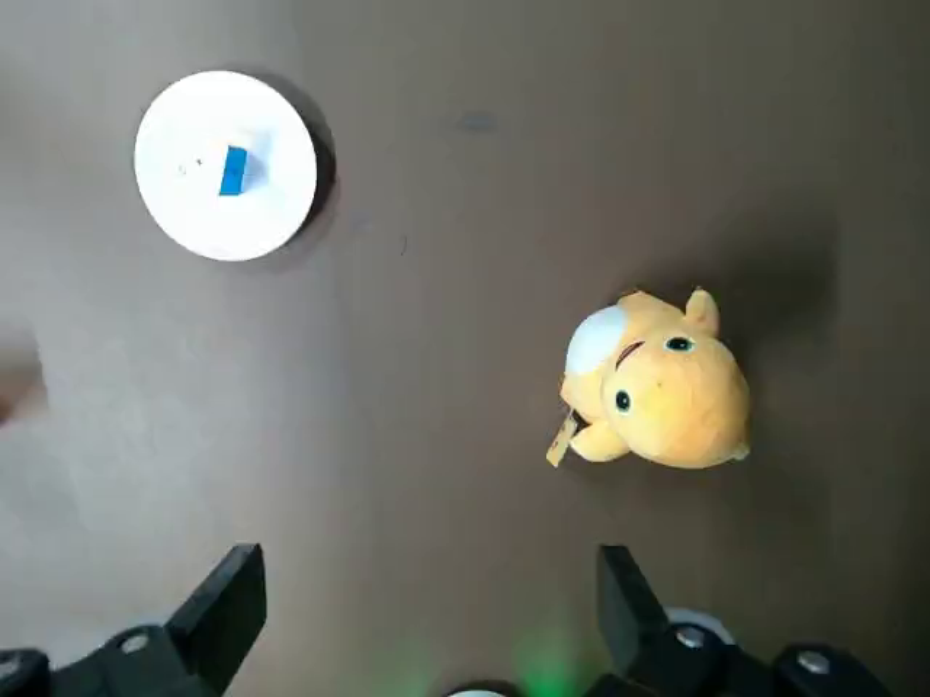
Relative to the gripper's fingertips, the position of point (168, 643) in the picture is lower.
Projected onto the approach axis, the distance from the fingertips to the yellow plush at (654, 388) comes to 0.26 m.
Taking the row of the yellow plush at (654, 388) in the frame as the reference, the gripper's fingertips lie below it.
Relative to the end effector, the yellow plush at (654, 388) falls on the right.
